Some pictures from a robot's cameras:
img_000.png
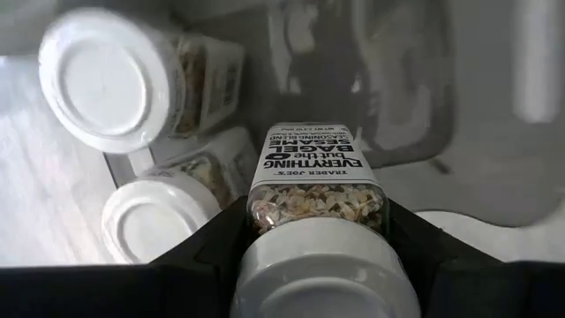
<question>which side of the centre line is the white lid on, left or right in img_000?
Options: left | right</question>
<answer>left</answer>
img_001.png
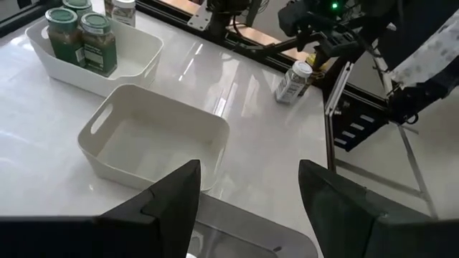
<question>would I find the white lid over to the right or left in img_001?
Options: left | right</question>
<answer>right</answer>
